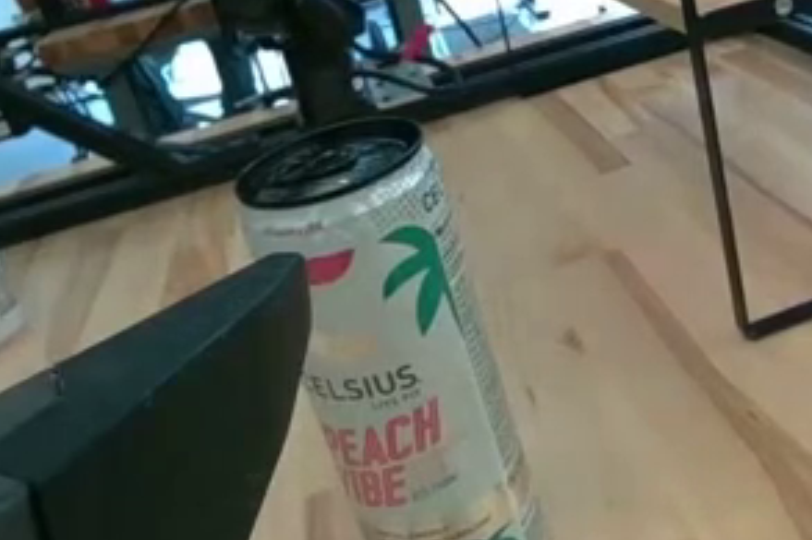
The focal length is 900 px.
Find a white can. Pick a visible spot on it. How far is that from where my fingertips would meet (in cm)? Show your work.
Where the fingertips would meet: at (630, 297), depth ≈ 10.9 cm
White can: at (406, 378), depth ≈ 23.6 cm
Ahead = object depth - fingertip depth = 23.6 - 10.9 = 12.7 cm
Right of the fingertips ≈ -4.7 cm
Down from the fingertips ≈ 4.3 cm
Straight-line distance = √(ahead² + right² + down²) = √(12.7² + (-4.7)² + 4.3²) = 14.2 cm
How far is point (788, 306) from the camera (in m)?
0.41
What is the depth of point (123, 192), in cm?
72.7
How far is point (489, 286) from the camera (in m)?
0.48
